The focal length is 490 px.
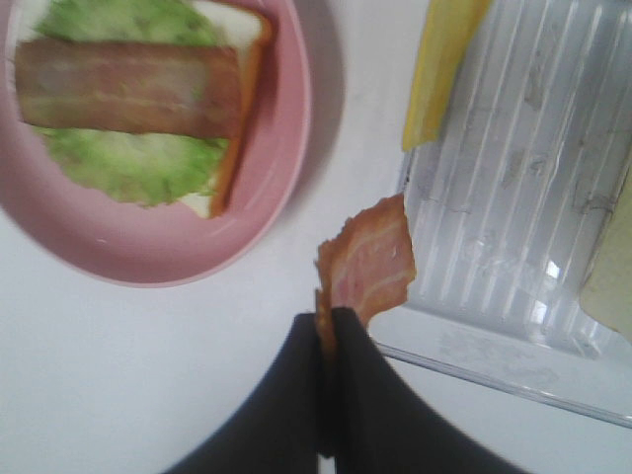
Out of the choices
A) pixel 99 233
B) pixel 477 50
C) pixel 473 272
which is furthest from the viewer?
pixel 99 233

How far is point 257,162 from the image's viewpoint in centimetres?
27.4

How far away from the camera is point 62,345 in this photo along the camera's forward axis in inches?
13.20

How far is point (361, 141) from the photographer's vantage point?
0.267 m

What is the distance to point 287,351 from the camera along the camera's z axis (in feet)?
0.317

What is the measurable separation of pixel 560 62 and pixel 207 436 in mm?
302

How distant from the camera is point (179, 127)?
0.827 ft

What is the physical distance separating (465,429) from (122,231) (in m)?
0.234

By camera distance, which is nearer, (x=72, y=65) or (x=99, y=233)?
(x=72, y=65)

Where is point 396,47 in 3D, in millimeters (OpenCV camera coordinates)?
(41, -87, 252)

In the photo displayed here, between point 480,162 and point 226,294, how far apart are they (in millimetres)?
166

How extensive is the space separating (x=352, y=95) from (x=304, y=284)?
0.368 feet

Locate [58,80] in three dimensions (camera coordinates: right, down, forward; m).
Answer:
(-0.132, -0.071, 0.256)

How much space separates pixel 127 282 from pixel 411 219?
0.163 meters

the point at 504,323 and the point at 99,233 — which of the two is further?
the point at 99,233

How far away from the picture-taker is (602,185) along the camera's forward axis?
248 mm

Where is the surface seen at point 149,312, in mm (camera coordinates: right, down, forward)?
(-106, 60, 317)

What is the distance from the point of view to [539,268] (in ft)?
0.864

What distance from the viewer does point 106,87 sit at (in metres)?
0.254

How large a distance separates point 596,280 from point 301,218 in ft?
0.510

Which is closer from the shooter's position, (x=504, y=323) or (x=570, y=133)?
(x=570, y=133)

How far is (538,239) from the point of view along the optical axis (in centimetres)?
26.0

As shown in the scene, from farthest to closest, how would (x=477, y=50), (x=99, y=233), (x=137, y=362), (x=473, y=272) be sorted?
(x=137, y=362) → (x=99, y=233) → (x=473, y=272) → (x=477, y=50)
